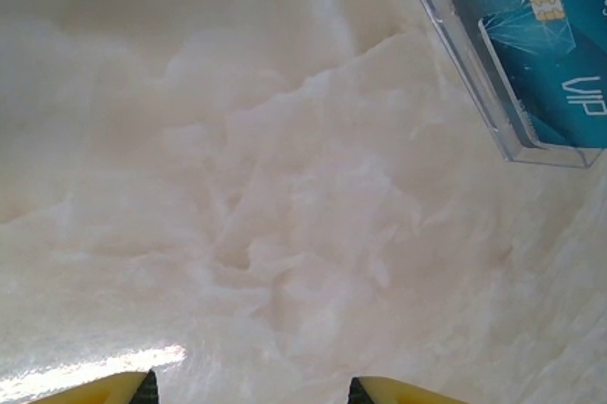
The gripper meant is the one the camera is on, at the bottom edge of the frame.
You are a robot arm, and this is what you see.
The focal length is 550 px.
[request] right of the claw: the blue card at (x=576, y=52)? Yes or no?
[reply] Yes
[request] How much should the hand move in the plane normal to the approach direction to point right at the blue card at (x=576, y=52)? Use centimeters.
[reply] Move 10.6 centimeters to the right and 3.7 centimeters up.
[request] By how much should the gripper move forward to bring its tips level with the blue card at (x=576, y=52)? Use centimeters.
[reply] 11.4 centimeters more.
